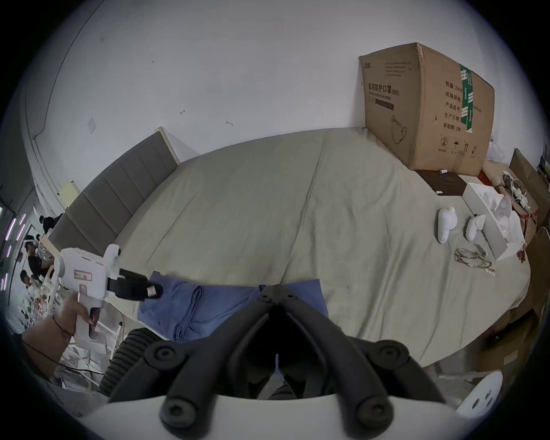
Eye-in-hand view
Query: what depth is pixel (x=279, y=178) at
A) 0.129 m
B) 0.276 m
C) 1.255 m
D) 0.589 m
Result: D
Query: what depth is pixel (x=224, y=192) at
A) 0.618 m
B) 1.113 m
Result: A
Query: what depth is pixel (x=218, y=166) at
A) 0.502 m
B) 2.379 m
C) 1.416 m
D) 0.843 m
Result: D
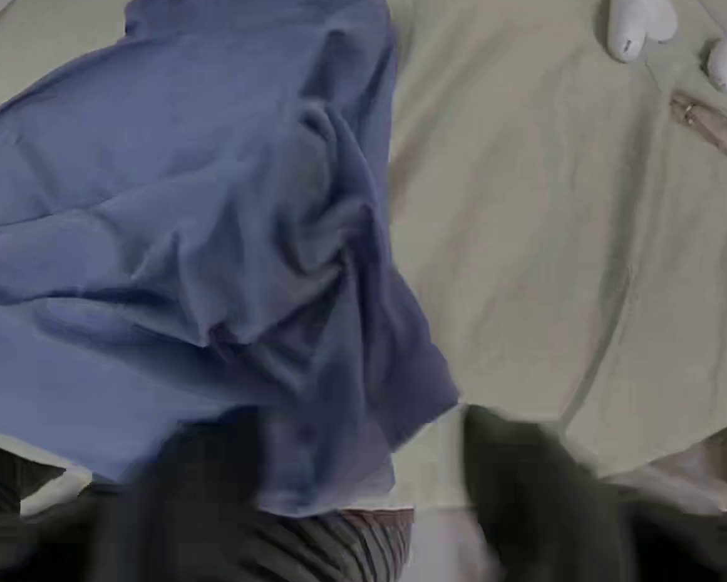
Query: what depth is pixel (x=433, y=414) at
A) 0.140 m
B) 0.272 m
Result: A
Query: what depth is pixel (x=590, y=260) at
A) 0.146 m
B) 0.046 m
C) 0.082 m
D) 0.026 m
Result: A
Query: what depth is pixel (x=604, y=191) at
A) 0.083 m
B) 0.283 m
C) 0.153 m
Result: C
